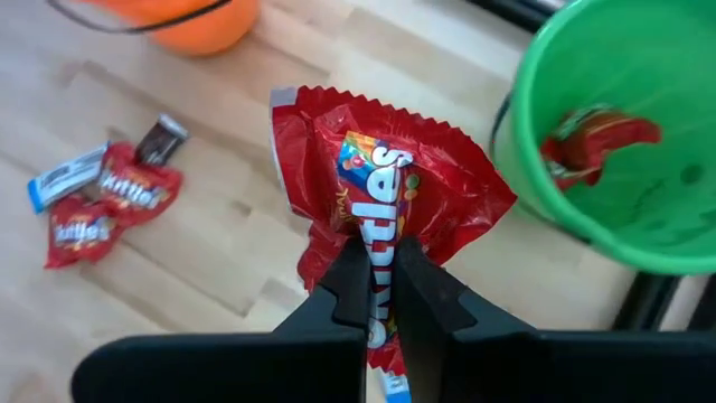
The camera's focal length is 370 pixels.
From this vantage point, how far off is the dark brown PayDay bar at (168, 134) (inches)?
13.1 inches
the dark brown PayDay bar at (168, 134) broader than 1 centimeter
Yes
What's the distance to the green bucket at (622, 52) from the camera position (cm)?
25.4 centimeters
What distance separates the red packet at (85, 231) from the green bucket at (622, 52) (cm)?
44.2 centimeters
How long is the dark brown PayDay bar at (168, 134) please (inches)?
1.8 inches
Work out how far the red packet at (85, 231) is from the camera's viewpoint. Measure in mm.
309 millimeters
